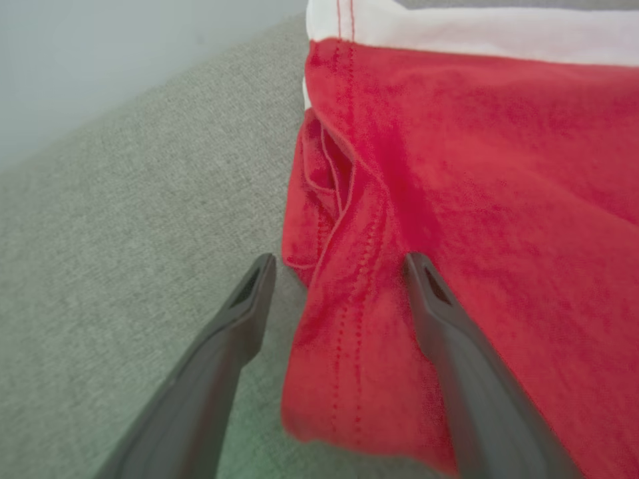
1. Need to know the nearer one: pixel column 267, row 298 or pixel column 359, row 154. Answer in a sentence.
Pixel column 267, row 298 and pixel column 359, row 154 differ in depth, and the closer of them is pixel column 267, row 298.
2. How much distance lies between pixel column 359, row 154 and pixel column 117, row 430, point to point? Answer in a sentence.
Going straight from pixel column 359, row 154 to pixel column 117, row 430 covers 11.8 cm.
3. Work out how far pixel column 499, row 150 is from the camera's viewpoint. Answer in a sentence.
The distance from the camera to pixel column 499, row 150 comes out to 11.8 cm.
4. depth of pixel column 497, row 157 relative to pixel column 117, row 430, how much more
Answer in a sentence.
Along the viewing axis, pixel column 497, row 157 lies beyond pixel column 117, row 430 by 2.2 cm.
5. Looking at this photo, what's the depth of pixel column 78, row 378? Answer in a sentence.
The distance from the camera to pixel column 78, row 378 comes out to 10.2 cm.
